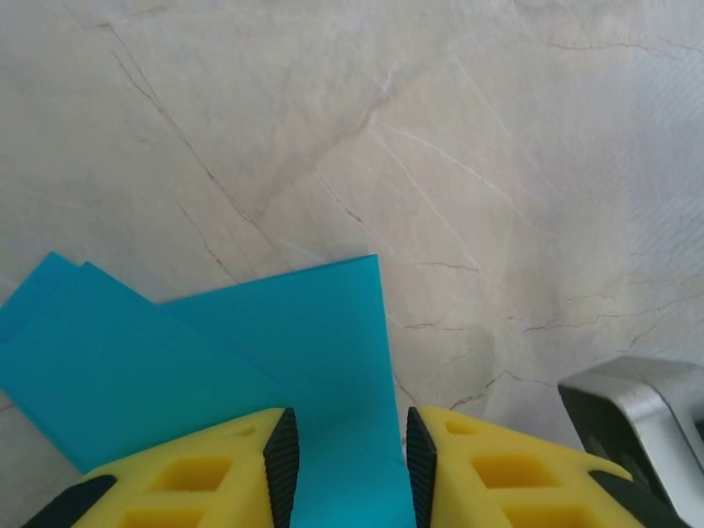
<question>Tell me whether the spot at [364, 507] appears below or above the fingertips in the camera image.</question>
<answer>Below</answer>
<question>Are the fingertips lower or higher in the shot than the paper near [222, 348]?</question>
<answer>Lower</answer>
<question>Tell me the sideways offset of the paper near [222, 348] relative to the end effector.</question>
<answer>Left 0.025 metres</answer>
